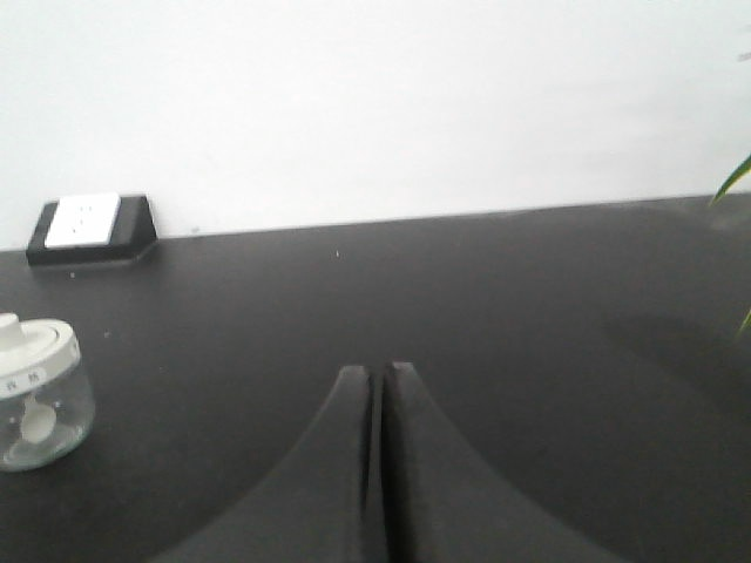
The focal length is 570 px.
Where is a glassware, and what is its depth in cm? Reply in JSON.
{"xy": [36, 393], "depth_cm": 38.1}
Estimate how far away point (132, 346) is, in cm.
56.4
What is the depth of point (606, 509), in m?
0.33
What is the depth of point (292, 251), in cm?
77.1
